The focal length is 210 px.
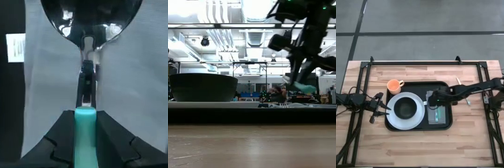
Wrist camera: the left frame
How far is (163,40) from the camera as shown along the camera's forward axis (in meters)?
0.156

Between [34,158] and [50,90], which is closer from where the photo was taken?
[34,158]

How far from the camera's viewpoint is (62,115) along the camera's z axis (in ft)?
0.329

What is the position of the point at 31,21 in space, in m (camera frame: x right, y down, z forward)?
(-0.044, -0.052, 0.172)

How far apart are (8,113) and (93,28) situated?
130 mm

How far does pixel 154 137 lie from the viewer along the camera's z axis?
0.561 ft

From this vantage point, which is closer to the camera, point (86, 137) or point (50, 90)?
point (86, 137)

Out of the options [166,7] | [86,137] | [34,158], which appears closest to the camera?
[34,158]

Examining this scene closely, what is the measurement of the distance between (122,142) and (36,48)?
0.410 ft

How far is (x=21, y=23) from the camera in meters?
0.179

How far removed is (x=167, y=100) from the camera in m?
0.165

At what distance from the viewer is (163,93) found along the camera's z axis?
0.541ft

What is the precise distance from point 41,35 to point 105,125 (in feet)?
0.364

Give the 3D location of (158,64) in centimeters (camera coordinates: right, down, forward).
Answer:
(5.5, -1.5, 16.1)

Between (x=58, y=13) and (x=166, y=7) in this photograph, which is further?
(x=166, y=7)

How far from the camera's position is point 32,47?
173 millimetres

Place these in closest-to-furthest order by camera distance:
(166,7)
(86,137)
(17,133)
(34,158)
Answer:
1. (34,158)
2. (86,137)
3. (166,7)
4. (17,133)

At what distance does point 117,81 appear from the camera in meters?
0.166

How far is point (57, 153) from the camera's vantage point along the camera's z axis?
0.063m

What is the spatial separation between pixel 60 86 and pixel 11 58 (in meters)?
0.053

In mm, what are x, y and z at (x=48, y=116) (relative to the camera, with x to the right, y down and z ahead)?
(-32, 29, 183)

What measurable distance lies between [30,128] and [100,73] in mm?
84

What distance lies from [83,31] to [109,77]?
6.1 centimetres
